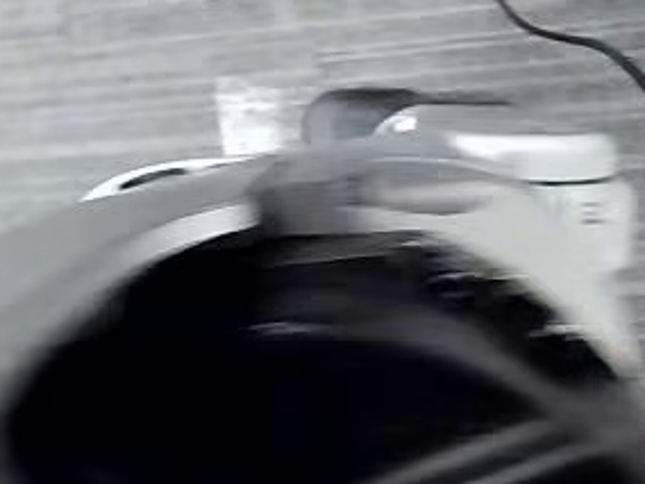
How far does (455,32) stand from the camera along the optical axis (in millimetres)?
642

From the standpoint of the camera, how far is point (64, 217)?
0.490 ft

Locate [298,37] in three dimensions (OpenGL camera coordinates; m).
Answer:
(-0.023, 0.199, -0.649)

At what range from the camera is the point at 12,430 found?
0.105m

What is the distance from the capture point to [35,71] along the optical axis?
673 millimetres

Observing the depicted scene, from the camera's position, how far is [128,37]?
2.156 ft

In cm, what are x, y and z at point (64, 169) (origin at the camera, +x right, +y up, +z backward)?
(-27.3, 7.7, -70.2)

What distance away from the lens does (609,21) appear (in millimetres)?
630

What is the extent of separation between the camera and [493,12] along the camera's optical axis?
2.085ft

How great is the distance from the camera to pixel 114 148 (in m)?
0.693

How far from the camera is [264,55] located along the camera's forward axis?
0.656 meters
